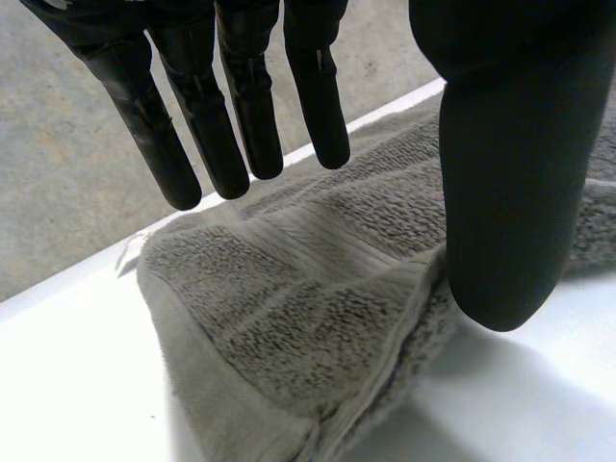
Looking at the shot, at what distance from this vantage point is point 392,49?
70.0 centimetres

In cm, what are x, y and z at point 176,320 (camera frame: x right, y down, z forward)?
(-6.3, 4.1, 17.9)

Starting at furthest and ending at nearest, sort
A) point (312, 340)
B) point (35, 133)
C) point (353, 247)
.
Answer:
point (35, 133) > point (353, 247) > point (312, 340)

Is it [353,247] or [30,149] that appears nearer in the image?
[353,247]

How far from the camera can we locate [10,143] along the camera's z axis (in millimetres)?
483

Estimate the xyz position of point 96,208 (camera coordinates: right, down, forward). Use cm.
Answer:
(-30.3, -3.7, 53.6)

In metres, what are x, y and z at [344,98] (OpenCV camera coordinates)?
(0.063, -0.243, 0.674)

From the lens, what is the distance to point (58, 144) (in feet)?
1.656

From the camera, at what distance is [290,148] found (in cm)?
64.7

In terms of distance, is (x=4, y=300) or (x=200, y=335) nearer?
(x=200, y=335)

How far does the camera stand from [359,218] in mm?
163

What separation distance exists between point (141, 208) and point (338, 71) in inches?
15.83

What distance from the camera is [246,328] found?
146mm

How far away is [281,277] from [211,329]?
0.120ft

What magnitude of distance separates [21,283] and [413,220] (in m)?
0.572

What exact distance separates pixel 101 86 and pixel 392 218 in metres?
0.520

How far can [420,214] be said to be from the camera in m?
0.149

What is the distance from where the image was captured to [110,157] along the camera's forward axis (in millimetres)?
534

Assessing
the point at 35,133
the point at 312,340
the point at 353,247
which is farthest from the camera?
the point at 35,133

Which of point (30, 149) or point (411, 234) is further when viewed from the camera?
point (30, 149)

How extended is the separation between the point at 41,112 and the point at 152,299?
425mm

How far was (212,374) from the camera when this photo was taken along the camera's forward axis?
0.448ft

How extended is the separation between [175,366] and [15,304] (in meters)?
0.448
